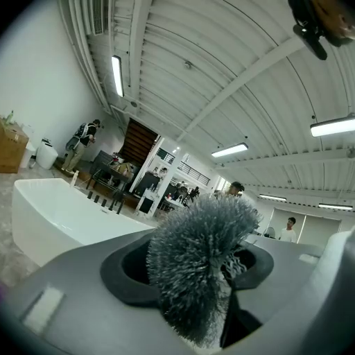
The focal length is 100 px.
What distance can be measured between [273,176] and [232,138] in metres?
2.095

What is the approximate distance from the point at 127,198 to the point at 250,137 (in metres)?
4.016

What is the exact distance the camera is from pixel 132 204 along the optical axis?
11.296 feet

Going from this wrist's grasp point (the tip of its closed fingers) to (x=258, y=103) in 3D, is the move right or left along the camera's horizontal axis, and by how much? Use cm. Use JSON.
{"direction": "right", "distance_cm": 129.0}

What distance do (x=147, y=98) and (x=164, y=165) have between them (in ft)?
9.792

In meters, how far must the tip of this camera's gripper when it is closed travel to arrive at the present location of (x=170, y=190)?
3.927

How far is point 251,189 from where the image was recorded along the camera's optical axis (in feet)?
13.394

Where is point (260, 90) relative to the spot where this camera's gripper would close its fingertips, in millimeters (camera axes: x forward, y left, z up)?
(900, -1204, 1401)

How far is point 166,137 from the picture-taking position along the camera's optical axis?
3.719m

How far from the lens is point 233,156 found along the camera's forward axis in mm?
3120

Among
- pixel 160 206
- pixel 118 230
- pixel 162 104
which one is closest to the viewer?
pixel 118 230

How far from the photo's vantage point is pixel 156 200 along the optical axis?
3240 millimetres

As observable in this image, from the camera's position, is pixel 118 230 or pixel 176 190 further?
pixel 176 190

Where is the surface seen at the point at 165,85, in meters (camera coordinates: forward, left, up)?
(1.825, 0.312, 1.985)

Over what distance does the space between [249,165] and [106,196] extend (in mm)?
4612

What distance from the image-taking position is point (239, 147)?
6.740 feet

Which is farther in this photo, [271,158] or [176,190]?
[176,190]

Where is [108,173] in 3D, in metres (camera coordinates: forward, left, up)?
(3.057, 2.187, 0.141)

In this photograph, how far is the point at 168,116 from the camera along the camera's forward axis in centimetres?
290.8

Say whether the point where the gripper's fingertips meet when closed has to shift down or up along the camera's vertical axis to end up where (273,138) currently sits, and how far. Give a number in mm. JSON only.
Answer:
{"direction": "up", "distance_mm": 901}

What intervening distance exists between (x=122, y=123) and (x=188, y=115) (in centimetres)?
356.5

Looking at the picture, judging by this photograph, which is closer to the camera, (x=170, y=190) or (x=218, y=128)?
(x=218, y=128)

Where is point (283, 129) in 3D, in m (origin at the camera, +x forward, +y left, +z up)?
(1.282, -1.954, 0.928)

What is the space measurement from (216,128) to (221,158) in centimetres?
156.0

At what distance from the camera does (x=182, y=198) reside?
414.9cm

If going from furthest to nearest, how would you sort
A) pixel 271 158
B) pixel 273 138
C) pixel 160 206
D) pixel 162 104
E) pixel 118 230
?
1. pixel 160 206
2. pixel 162 104
3. pixel 271 158
4. pixel 273 138
5. pixel 118 230

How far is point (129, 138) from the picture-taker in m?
4.548
